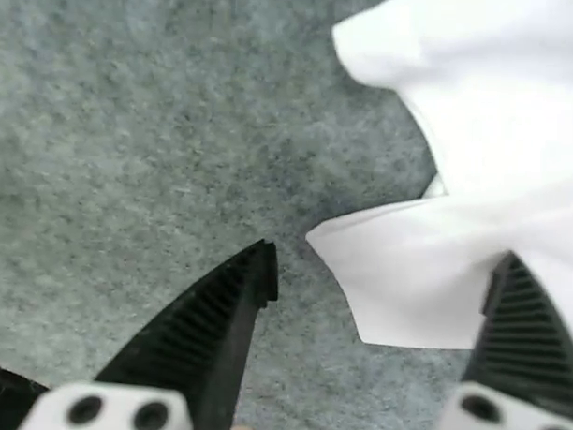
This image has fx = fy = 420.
In camera coordinates, the surface at <565, 345> has a depth of 8.5 centimetres.
The estimated depth of the surface at <433, 396> from the camera is 18.0 centimetres.
Judging by eye, the surface at <198, 43> is 10.6 centimetres from the camera.
A string stretched from the surface at <198, 43> to the surface at <328, 26> would measure 3.3 centimetres.
Of the surface at <328, 26> and the surface at <76, 320>, the one sitting further away is the surface at <76, 320>.
The segment joining the surface at <433, 396> and the surface at <565, 345> has a length of 10.7 centimetres.
Measured from the camera, the farther of the surface at <183, 233> and the surface at <390, 8> is the surface at <183, 233>.
